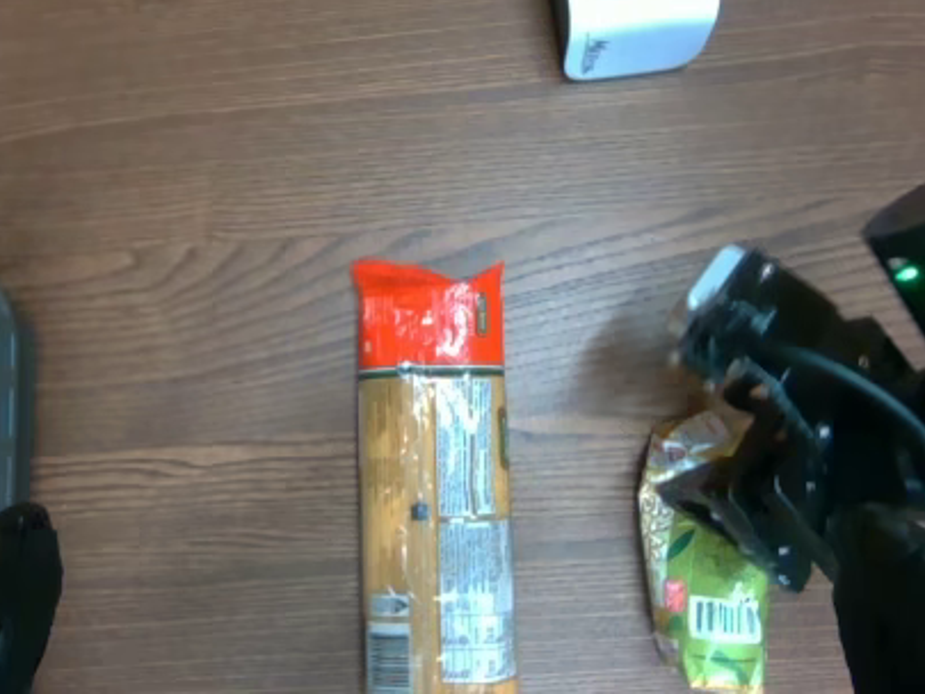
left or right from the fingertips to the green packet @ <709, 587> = right
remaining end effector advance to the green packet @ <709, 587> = 213 millimeters
